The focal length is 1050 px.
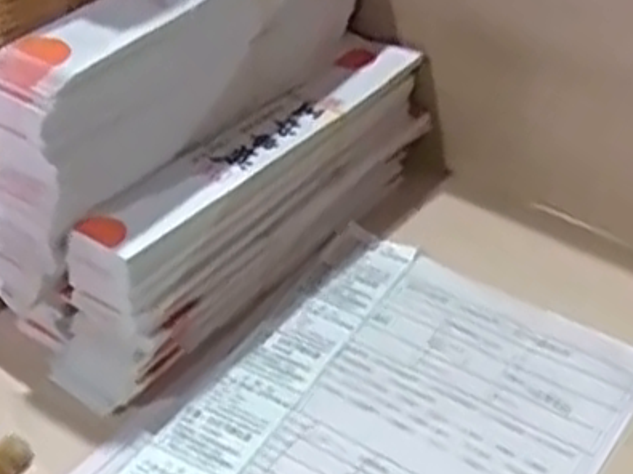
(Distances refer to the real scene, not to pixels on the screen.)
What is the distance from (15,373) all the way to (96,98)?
16.5cm

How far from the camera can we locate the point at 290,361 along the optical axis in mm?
589

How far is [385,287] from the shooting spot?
64.2 centimetres

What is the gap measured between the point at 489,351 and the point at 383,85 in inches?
7.33

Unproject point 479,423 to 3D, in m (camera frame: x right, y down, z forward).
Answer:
(0.085, 0.097, 0.560)

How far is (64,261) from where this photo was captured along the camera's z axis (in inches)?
21.50

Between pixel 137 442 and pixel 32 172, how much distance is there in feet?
0.48

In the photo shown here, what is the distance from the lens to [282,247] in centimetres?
63.4

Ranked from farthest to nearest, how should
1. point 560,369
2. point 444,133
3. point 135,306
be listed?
1. point 444,133
2. point 560,369
3. point 135,306

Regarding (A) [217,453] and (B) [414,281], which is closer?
(A) [217,453]

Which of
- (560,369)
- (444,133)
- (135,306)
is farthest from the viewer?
(444,133)

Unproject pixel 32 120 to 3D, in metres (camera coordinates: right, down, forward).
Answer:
(-0.137, -0.056, 0.500)

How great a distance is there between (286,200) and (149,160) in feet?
0.30

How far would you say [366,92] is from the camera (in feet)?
2.19

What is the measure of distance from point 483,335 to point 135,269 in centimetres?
21.0

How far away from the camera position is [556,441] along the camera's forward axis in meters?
0.55

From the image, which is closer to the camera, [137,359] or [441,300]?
[137,359]

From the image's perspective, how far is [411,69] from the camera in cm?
70.1

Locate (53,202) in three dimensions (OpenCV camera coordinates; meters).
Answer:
(-0.132, -0.017, 0.524)

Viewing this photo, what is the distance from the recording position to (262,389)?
0.57 meters

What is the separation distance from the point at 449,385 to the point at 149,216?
18.6 cm

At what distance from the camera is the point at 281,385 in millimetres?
574

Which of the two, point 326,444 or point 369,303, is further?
point 369,303
